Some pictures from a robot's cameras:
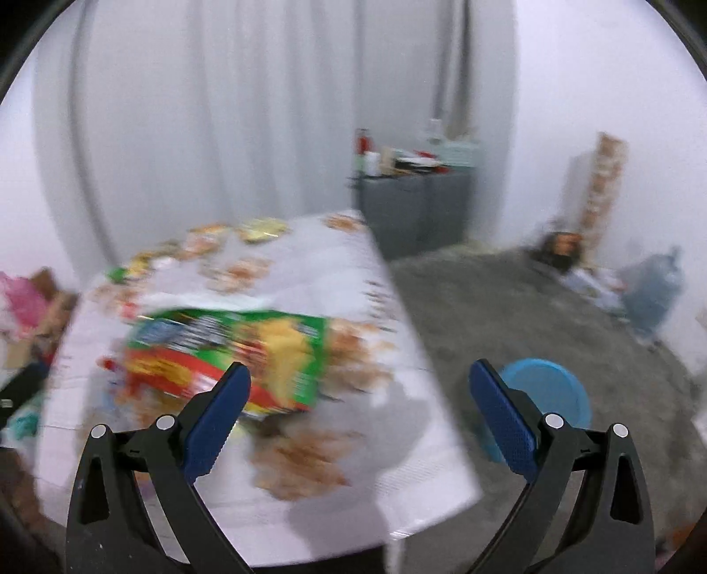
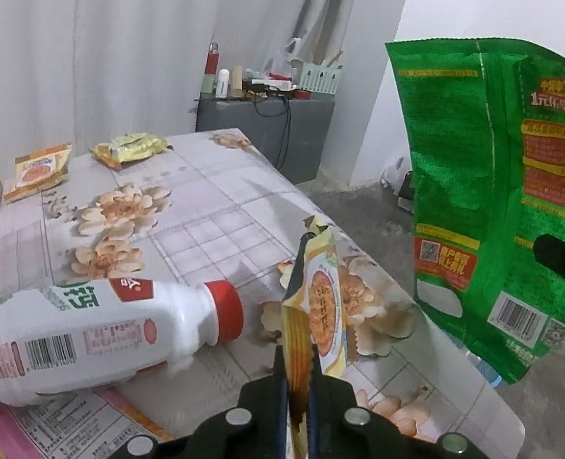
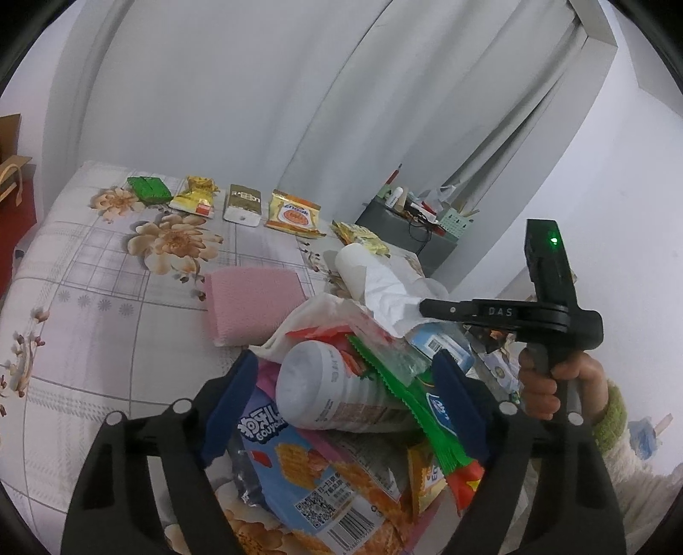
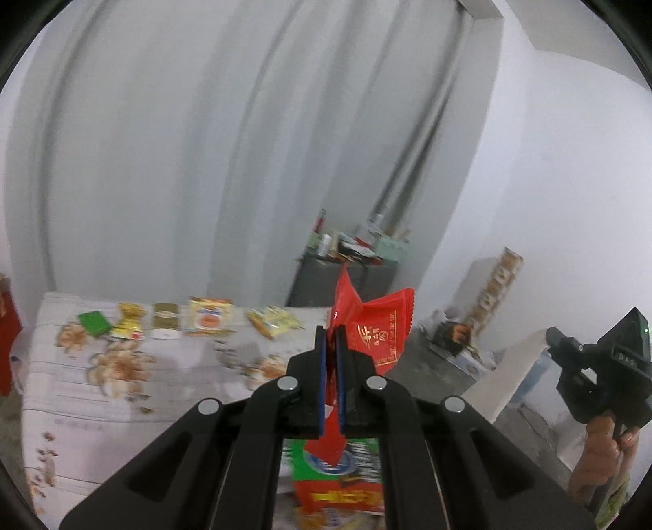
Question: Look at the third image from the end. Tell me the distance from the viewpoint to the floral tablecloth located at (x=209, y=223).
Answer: The distance from the camera to the floral tablecloth located at (x=209, y=223) is 28.7 cm.

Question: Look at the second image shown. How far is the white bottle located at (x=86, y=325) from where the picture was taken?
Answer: The camera sees the white bottle located at (x=86, y=325) at a depth of 11.9 cm.

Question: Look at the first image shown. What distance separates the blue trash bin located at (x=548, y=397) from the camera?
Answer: The distance from the camera to the blue trash bin located at (x=548, y=397) comes out to 54.1 cm.

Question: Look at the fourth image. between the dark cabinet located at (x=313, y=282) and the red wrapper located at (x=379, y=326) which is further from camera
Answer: Between the red wrapper located at (x=379, y=326) and the dark cabinet located at (x=313, y=282), the one that lies farther from the camera is the dark cabinet.

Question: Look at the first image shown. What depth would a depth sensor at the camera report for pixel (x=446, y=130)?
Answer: Measured from the camera, pixel (x=446, y=130) is 116.5 cm away.

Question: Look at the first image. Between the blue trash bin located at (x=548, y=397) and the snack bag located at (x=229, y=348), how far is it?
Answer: The direct distance between the snack bag located at (x=229, y=348) and the blue trash bin located at (x=548, y=397) works out to 71.9 cm.

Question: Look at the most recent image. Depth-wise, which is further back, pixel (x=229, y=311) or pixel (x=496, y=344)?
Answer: Of pixel (x=229, y=311) and pixel (x=496, y=344), the more distant from the viewpoint is pixel (x=496, y=344).

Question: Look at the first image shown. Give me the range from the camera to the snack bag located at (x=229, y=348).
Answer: The depth of the snack bag located at (x=229, y=348) is 22.2 cm.

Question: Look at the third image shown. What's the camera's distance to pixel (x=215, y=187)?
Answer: Measured from the camera, pixel (x=215, y=187) is 34.9 cm away.

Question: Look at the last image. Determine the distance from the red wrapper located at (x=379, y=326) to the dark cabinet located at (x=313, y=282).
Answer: The 3D distance between the red wrapper located at (x=379, y=326) and the dark cabinet located at (x=313, y=282) comes to 100.6 cm.

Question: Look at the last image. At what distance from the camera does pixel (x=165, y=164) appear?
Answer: Pixel (x=165, y=164) is at a depth of 69.0 cm.

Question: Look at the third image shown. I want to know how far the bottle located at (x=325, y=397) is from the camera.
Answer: The distance between the lens and the bottle located at (x=325, y=397) is 15.1 cm.

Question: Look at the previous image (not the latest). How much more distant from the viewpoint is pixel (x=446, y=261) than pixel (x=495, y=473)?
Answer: Measured from the camera, pixel (x=446, y=261) sits behind pixel (x=495, y=473) by 145.2 cm.

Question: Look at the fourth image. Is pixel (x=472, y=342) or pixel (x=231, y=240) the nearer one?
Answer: Out of pixel (x=472, y=342) and pixel (x=231, y=240), closest to the camera is pixel (x=231, y=240).

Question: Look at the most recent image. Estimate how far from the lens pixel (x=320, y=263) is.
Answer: The camera sees pixel (x=320, y=263) at a depth of 112.1 cm.

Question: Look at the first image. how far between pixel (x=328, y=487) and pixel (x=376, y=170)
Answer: The distance of pixel (x=328, y=487) from pixel (x=376, y=170) is about 111.3 cm.

